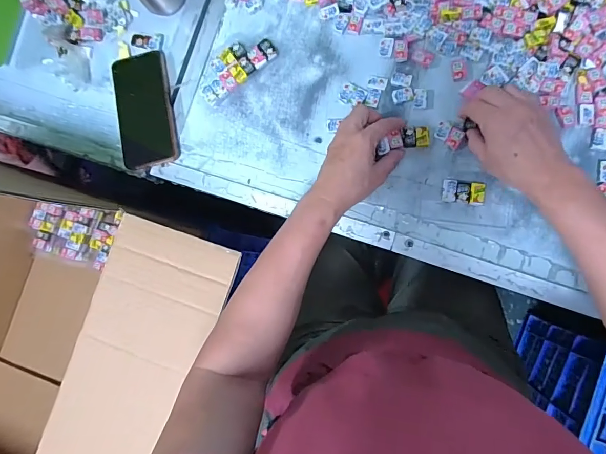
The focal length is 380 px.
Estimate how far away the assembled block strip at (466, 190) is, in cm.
48.8
